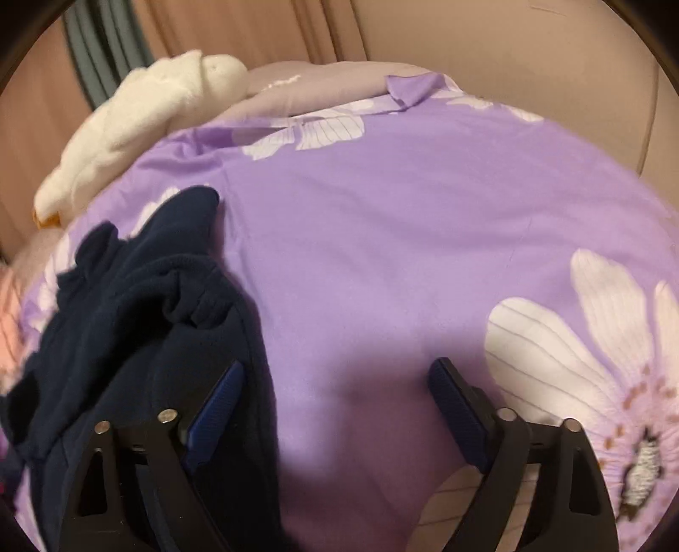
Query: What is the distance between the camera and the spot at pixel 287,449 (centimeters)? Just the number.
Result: 8.8
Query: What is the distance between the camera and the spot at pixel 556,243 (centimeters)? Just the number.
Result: 10.7
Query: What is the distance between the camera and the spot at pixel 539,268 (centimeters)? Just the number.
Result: 10.3
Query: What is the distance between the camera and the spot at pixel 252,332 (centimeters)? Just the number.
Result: 12.3
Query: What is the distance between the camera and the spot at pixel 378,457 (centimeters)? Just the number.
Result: 8.2
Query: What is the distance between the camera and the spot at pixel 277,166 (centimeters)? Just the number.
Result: 25.2
